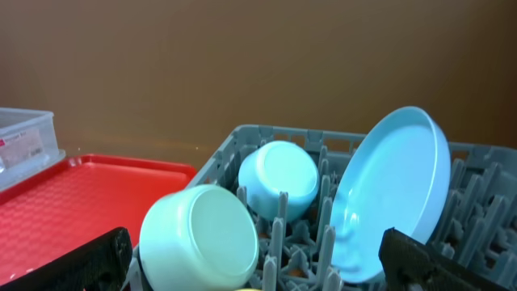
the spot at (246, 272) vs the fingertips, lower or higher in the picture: lower
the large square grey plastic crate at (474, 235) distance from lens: 334 mm
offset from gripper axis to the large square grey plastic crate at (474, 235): right by 280 mm, down by 174 mm
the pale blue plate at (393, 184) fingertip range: 263 mm
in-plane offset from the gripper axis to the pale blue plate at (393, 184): right by 159 mm, down by 96 mm
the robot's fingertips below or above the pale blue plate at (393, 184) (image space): below
